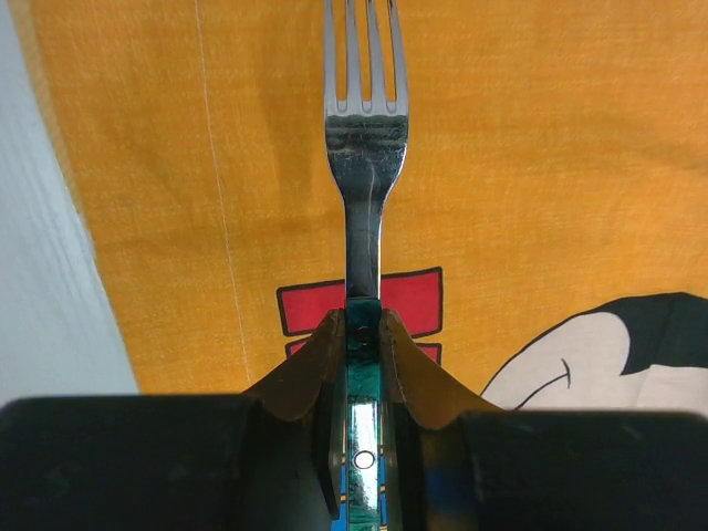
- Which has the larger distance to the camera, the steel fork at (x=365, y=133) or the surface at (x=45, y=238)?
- the surface at (x=45, y=238)
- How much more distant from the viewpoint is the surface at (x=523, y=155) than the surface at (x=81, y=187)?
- 3.5 cm
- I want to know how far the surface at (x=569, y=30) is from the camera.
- 16.4 cm
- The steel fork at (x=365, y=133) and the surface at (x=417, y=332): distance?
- 11.0 cm
